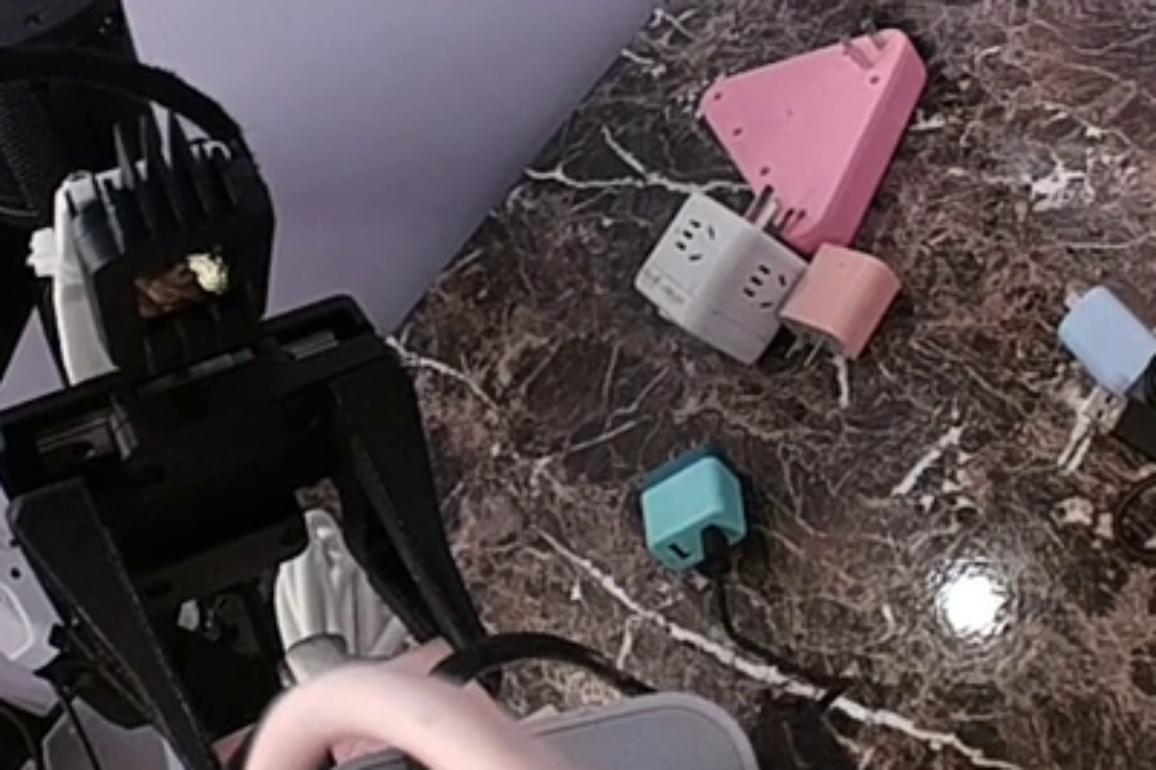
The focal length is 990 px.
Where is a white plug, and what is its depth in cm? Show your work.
Location: (719, 278)
Endpoints: (660, 239), (777, 312)
Size in the image = √((777 - 660)² + (312 - 239)²) = 138 px
Actual size ≈ 6.7 cm
Depth = focal length · actual size / size in the image = 990 · 6.7 / 138 = 48.1 cm
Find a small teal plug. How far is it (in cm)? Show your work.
Location: (693, 494)
Endpoints: (646, 533), (739, 487)
Size in the image = √((739 - 646)² + (533 - 487)²) = 104 px
Actual size ≈ 4.6 cm
Depth = focal length · actual size / size in the image = 990 · 4.6 / 104 = 43.8 cm
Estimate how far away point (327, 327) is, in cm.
24.8
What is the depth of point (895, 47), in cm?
49.2
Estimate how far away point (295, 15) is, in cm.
67.3
